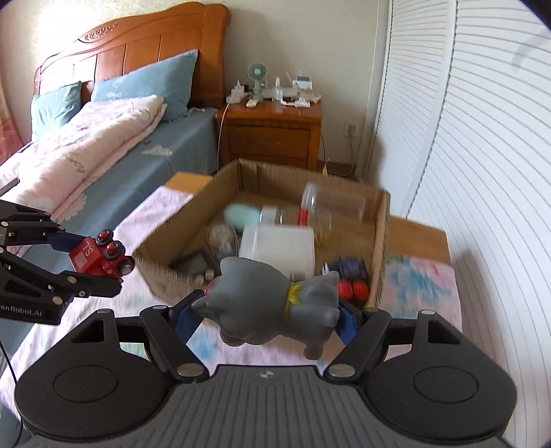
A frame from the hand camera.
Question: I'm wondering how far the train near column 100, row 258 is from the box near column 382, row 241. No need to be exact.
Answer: Approximately 284 mm.

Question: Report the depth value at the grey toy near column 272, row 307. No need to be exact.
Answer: Depth: 114 mm.

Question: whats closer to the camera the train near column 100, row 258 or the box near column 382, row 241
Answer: The train is the nearer one.

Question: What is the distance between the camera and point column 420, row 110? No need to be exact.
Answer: The depth is 677 mm.

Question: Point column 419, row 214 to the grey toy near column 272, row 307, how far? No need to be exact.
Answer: approx 719 mm

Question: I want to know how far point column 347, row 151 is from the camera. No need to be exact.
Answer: The camera is 1473 mm from point column 347, row 151.

